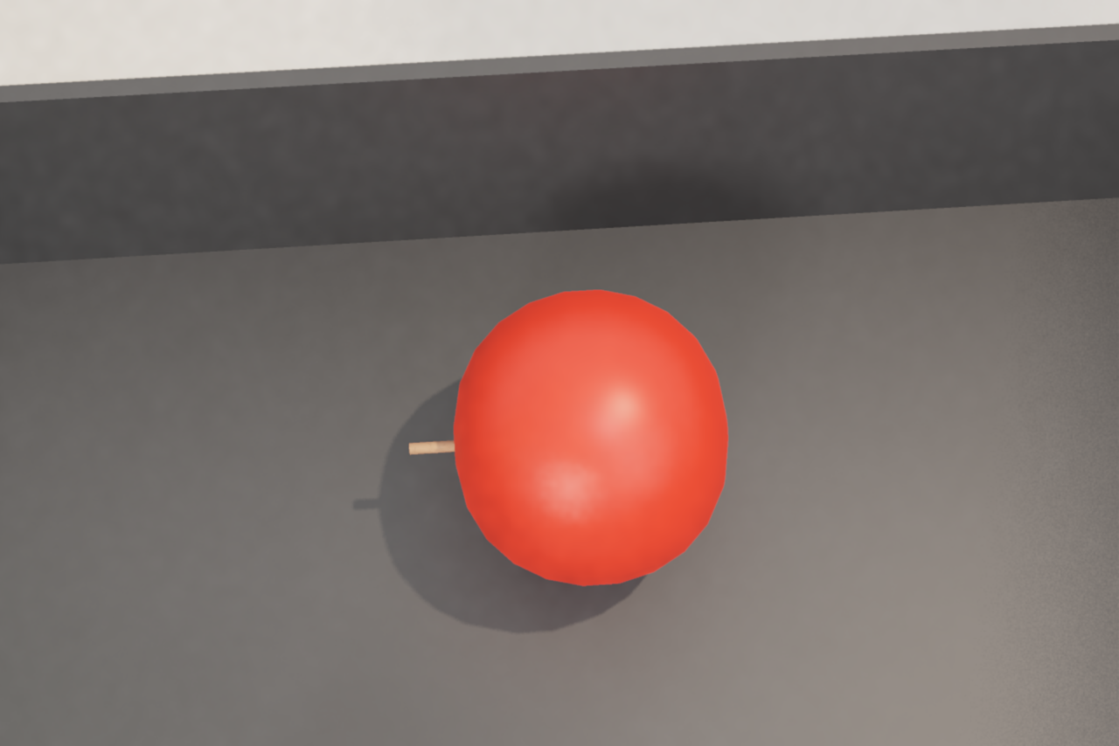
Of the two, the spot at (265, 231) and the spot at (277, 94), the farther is the spot at (265, 231).
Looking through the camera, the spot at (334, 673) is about 35.5 cm away.
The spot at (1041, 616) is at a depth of 36.2 cm.
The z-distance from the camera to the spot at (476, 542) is 36.8 cm.
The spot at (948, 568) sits 36.6 cm from the camera.
